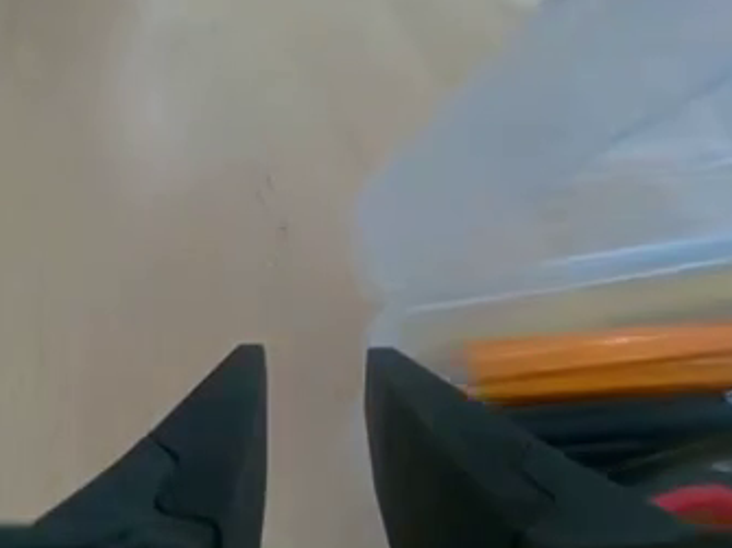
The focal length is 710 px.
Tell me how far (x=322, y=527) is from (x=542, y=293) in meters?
0.091

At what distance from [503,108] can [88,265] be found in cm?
15.3

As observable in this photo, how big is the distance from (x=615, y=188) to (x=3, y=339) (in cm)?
18.8

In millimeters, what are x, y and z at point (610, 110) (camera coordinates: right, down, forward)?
(85, -58, 266)

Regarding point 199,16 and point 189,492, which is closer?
point 189,492

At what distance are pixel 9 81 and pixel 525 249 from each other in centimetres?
16.9

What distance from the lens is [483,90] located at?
0.856 feet

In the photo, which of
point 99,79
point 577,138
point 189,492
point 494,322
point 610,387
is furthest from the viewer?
point 577,138

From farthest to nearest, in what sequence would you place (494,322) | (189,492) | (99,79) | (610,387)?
(99,79), (494,322), (610,387), (189,492)

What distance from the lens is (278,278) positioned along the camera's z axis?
18.6 cm

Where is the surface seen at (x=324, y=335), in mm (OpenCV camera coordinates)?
(-11, 15, 178)

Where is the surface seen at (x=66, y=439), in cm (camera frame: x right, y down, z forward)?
(-6.4, 3.6, 14.4)

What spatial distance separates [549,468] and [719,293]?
0.541 feet

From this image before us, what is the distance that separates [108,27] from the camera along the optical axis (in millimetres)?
243

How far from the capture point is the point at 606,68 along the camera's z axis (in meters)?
0.281

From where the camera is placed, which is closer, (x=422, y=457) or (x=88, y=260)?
(x=422, y=457)

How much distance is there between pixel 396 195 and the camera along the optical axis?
8.50 inches

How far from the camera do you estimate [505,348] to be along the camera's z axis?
0.568ft

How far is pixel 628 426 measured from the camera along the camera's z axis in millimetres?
161

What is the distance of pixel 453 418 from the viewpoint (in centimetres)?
8.2

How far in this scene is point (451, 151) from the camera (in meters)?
0.235

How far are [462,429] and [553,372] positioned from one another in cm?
9.5
